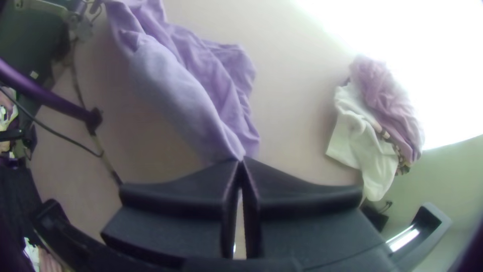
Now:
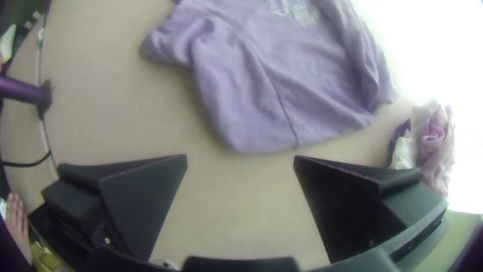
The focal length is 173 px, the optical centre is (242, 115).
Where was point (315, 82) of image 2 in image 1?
[261, 72]
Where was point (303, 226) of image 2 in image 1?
[282, 159]
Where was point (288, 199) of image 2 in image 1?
[263, 140]
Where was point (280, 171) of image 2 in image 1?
[252, 123]
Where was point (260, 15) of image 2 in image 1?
[222, 45]
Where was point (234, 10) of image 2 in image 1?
[207, 46]
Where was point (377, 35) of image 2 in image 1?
[308, 27]
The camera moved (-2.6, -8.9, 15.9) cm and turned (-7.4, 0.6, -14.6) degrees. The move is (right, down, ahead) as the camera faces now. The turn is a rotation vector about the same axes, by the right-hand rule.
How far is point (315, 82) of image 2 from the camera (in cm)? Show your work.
Match in image 1: (261, 72)
Lens distortion: too large to triangulate
Depth by eye ≈ 20.8 cm
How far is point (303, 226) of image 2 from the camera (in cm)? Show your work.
Match in image 1: (282, 159)
Lens distortion: too large to triangulate
Depth by eye ≈ 19.1 cm
